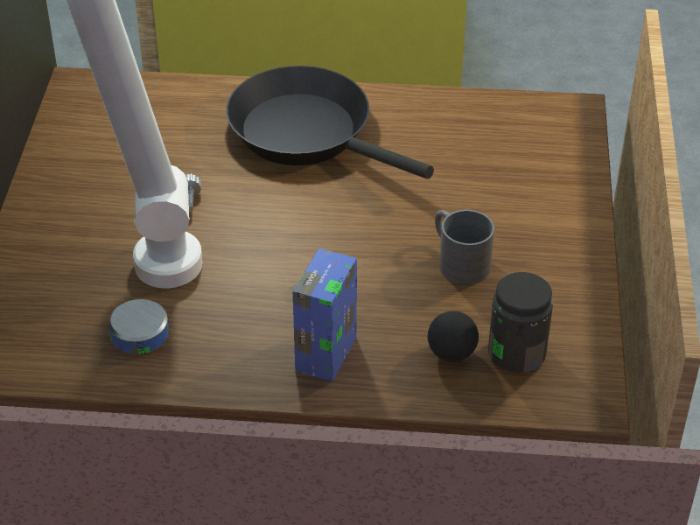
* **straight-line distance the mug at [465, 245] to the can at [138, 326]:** 49 centimetres
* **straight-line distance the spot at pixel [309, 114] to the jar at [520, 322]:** 68 centimetres
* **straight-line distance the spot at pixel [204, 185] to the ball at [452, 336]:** 55 centimetres
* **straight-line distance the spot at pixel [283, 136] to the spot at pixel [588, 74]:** 161 centimetres
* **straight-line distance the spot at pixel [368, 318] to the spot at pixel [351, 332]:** 7 centimetres
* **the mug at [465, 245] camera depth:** 219 centimetres
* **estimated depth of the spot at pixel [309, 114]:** 254 centimetres
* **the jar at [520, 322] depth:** 204 centimetres
